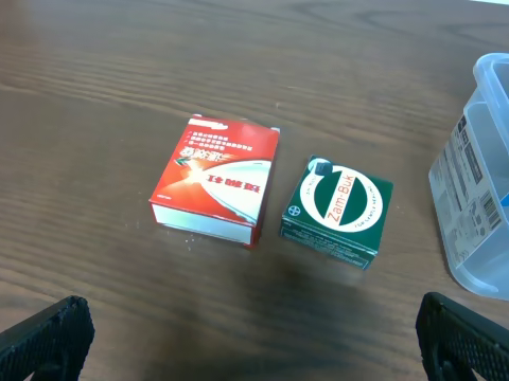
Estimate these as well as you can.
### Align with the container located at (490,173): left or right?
Right.

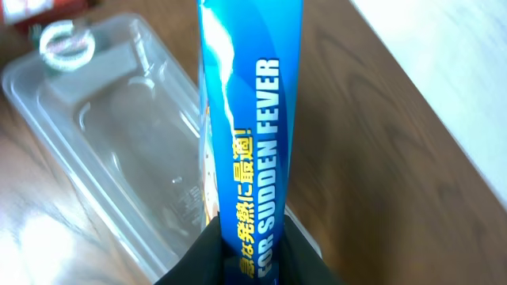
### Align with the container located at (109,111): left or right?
Left.

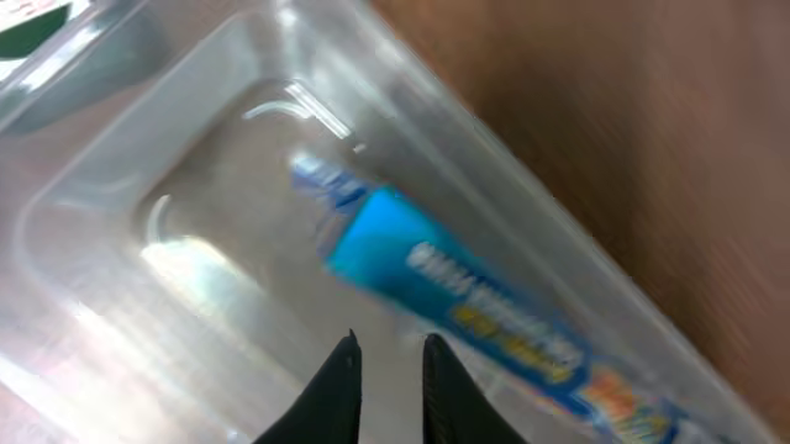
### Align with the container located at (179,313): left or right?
Left.

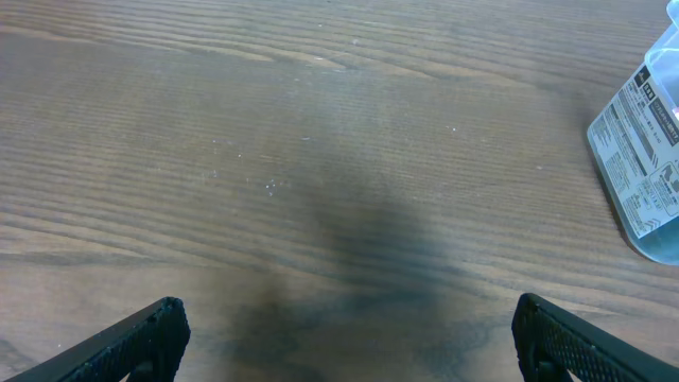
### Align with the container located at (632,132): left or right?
Right.

